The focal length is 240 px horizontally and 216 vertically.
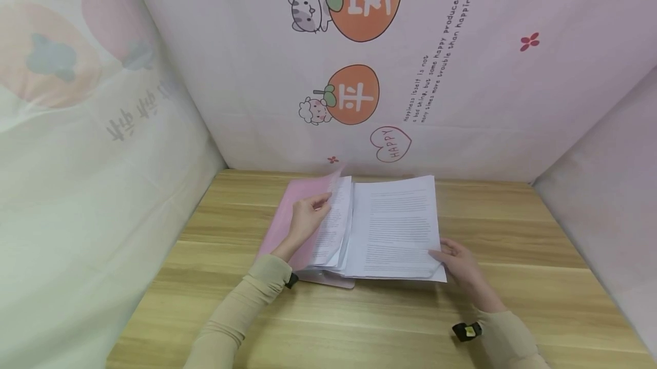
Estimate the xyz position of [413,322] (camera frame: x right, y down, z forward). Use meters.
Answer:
(0.182, 0.308, 0.487)

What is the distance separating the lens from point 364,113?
24.06 inches

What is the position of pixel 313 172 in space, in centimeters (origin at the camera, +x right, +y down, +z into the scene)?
(-3.0, -4.3, 80.7)

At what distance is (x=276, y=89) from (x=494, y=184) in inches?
28.56

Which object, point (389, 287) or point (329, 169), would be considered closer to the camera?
point (389, 287)

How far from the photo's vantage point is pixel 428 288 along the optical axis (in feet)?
1.77

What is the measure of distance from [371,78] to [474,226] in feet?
1.59

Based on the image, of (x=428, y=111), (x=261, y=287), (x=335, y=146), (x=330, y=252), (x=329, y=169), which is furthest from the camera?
(x=329, y=169)

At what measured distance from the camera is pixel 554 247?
1.989 feet

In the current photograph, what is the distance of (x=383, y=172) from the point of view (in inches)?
31.06

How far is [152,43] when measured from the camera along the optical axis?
0.52 m

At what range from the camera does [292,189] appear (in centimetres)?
72.4

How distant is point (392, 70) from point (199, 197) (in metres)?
0.65

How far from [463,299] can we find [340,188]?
0.39 metres

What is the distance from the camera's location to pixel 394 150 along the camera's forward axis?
696 millimetres

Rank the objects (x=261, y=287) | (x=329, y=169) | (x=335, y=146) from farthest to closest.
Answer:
(x=329, y=169), (x=335, y=146), (x=261, y=287)

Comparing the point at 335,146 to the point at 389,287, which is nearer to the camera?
the point at 389,287

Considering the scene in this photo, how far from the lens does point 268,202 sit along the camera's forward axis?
72.3cm

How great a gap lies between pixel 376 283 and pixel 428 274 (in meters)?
0.12

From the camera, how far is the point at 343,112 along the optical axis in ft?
2.01

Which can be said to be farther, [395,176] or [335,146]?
[395,176]

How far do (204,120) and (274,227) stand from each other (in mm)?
400

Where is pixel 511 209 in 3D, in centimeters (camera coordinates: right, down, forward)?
(51.9, 7.7, 67.1)
